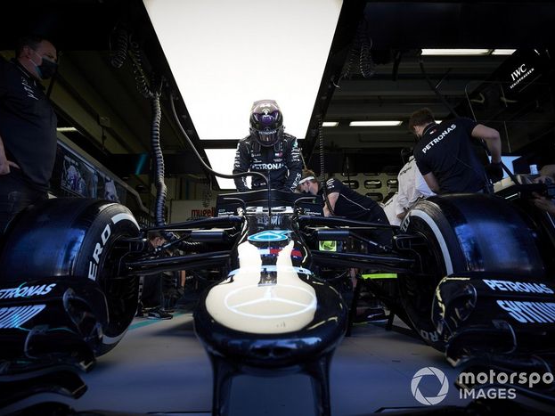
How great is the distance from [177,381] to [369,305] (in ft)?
8.51

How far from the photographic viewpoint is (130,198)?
753 centimetres

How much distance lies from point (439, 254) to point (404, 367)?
0.45 meters

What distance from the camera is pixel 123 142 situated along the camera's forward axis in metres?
9.28

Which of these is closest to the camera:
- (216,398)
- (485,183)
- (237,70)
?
(216,398)

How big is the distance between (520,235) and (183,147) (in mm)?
9265

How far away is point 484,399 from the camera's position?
647 mm

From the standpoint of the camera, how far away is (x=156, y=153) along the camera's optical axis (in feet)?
7.29

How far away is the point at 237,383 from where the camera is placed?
3.68 ft

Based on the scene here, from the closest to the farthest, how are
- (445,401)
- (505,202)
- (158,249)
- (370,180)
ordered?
(445,401), (505,202), (158,249), (370,180)

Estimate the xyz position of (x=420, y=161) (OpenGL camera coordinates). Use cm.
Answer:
(108, 35, -281)

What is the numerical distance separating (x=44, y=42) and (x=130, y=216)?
1.31 metres

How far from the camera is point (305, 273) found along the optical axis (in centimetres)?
101

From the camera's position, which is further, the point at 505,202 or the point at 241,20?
the point at 241,20

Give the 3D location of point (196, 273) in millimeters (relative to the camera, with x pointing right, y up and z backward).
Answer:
(-504, -410, -2256)

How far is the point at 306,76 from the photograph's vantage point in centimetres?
313

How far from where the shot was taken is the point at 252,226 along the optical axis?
146 cm

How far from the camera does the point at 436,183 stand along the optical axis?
282 cm

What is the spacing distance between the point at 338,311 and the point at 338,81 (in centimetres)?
253

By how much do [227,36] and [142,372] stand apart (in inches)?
90.2

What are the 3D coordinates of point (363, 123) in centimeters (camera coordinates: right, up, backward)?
(211, 209, -906)

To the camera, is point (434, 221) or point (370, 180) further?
point (370, 180)

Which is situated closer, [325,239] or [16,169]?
[325,239]
